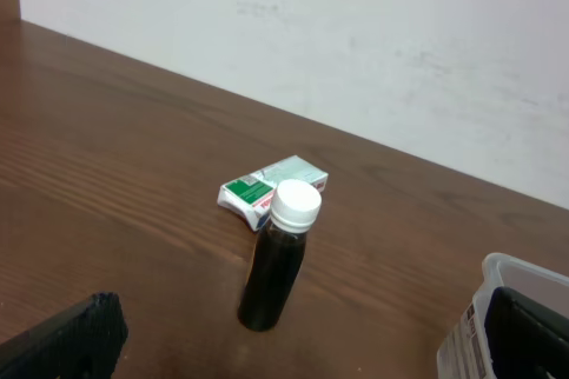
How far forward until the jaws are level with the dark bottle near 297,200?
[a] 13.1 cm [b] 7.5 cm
a

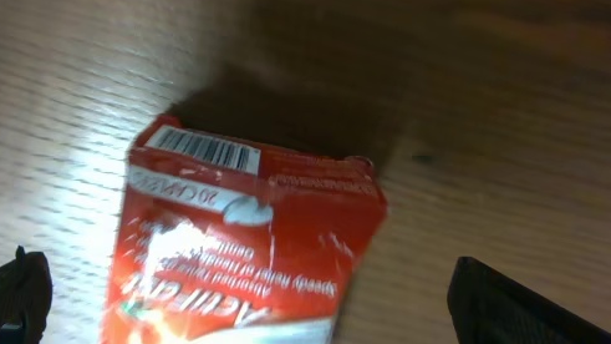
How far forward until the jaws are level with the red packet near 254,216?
1.4 cm.

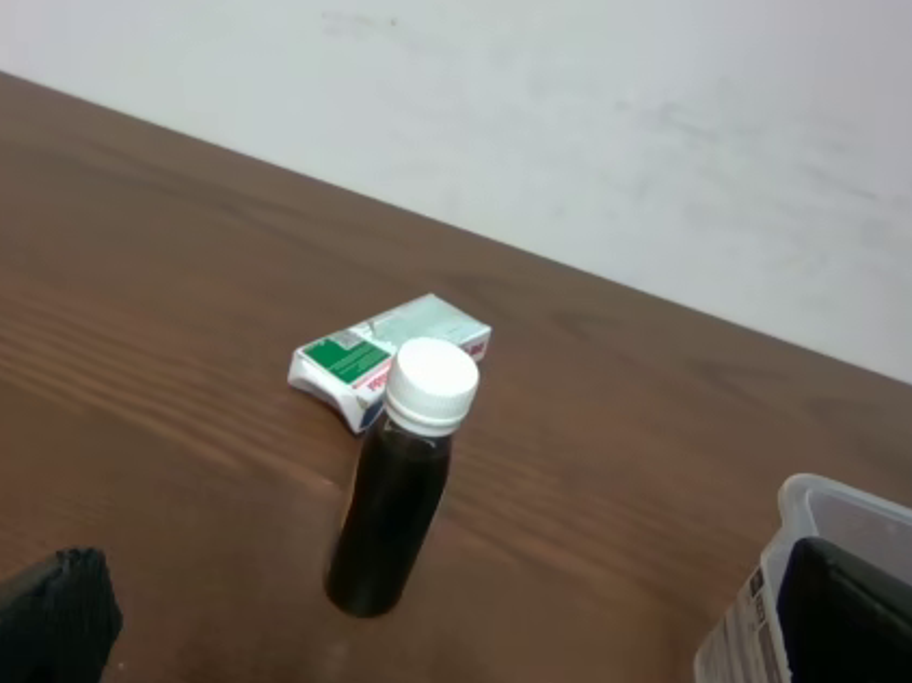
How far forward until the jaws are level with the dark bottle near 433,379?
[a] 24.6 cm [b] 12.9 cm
b

